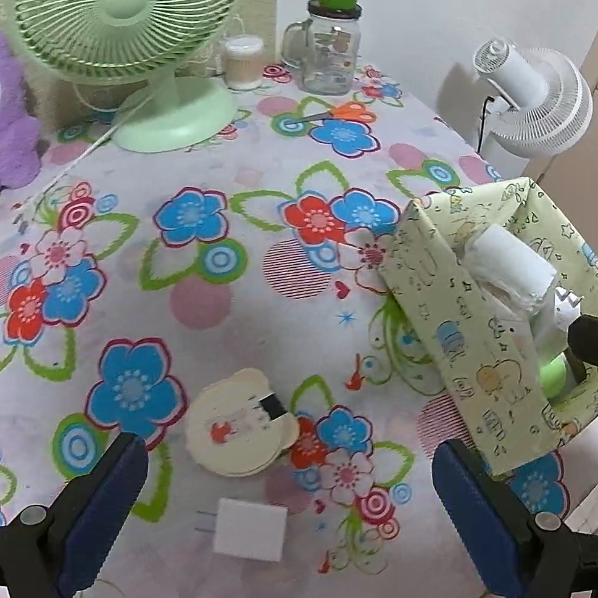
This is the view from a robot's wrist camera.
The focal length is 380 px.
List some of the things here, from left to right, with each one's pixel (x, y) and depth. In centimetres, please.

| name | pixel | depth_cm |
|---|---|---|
| glass mason jar mug | [320, 50] | 40.1 |
| orange scissors | [352, 111] | 45.0 |
| white fan | [546, 107] | 54.3 |

